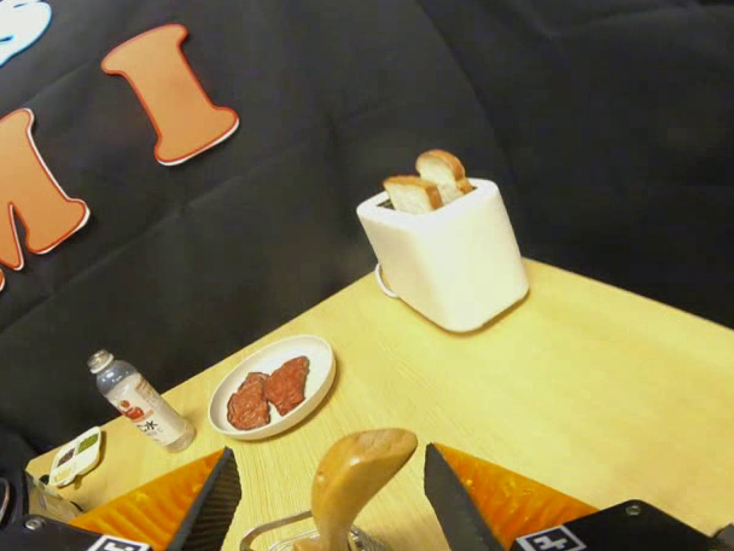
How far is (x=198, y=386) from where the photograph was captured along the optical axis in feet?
1.996

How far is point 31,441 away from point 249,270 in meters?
0.788

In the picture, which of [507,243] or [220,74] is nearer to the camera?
[507,243]

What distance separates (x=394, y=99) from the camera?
2.195 ft

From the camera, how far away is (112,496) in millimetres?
386

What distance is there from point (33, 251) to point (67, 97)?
0.330 m

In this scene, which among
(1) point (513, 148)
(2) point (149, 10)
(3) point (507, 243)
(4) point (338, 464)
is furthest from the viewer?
(1) point (513, 148)

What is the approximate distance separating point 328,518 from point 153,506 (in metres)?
0.063

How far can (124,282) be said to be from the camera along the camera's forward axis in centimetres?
59.4

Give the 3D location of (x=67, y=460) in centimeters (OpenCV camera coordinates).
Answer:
(-56.9, 41.3, 49.2)

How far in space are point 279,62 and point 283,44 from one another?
0.045m

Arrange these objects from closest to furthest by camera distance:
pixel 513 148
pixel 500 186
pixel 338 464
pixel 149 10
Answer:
pixel 338 464, pixel 149 10, pixel 513 148, pixel 500 186

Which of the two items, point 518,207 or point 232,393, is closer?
point 232,393

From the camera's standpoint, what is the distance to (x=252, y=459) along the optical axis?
37.9 cm

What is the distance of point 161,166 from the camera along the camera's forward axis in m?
0.569

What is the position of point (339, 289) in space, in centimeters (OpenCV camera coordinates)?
(-5.2, 3.1, 74.9)

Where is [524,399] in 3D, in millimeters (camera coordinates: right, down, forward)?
(141, 121, 305)

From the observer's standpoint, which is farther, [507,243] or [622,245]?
[622,245]

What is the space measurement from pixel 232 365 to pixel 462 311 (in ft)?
1.408

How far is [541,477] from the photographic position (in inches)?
8.90

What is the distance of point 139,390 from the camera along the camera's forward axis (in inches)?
16.15

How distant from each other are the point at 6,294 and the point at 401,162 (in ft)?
2.750

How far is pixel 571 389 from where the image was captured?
286 mm
